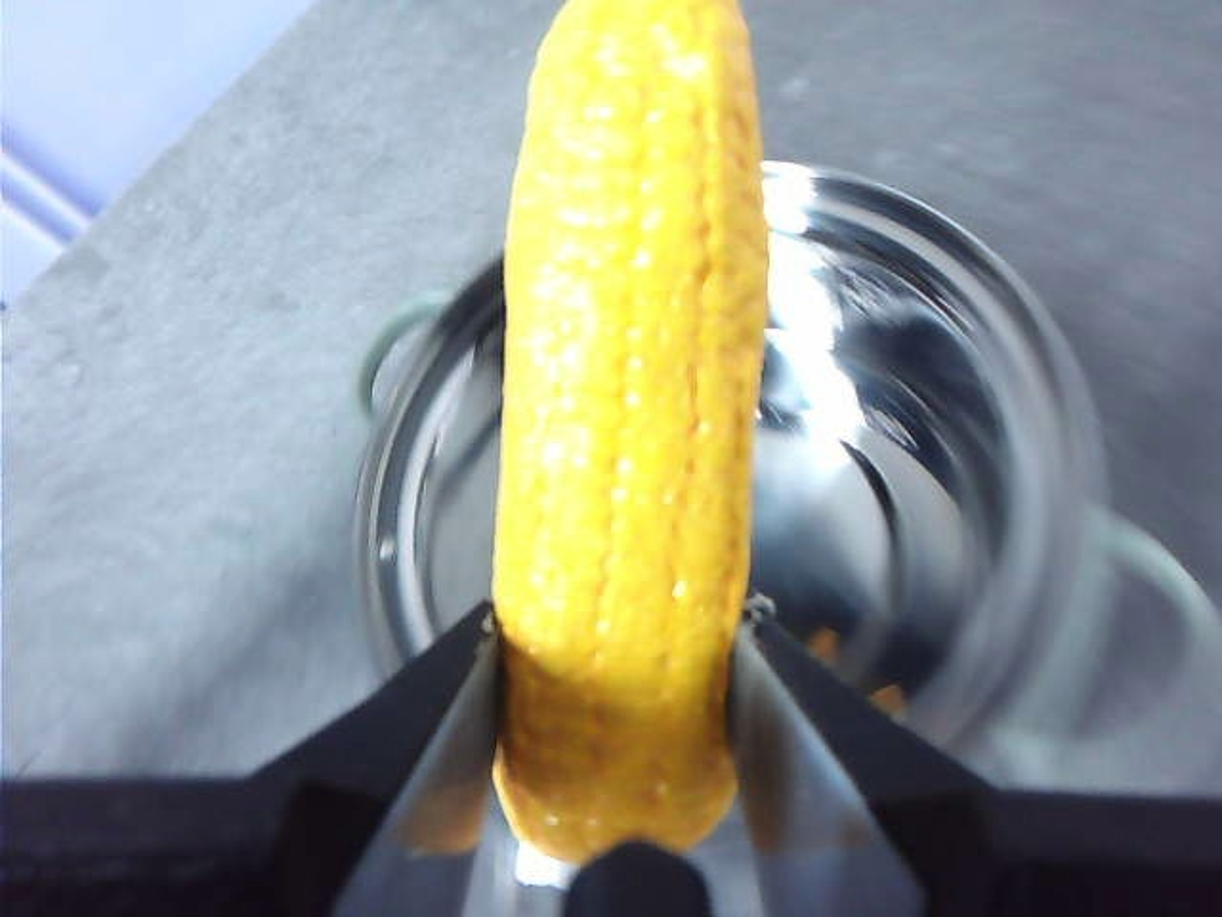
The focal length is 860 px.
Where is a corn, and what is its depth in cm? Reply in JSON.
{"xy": [629, 383], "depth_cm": 10.8}
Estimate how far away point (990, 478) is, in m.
0.265
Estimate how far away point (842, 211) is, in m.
0.276
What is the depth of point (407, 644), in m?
0.284
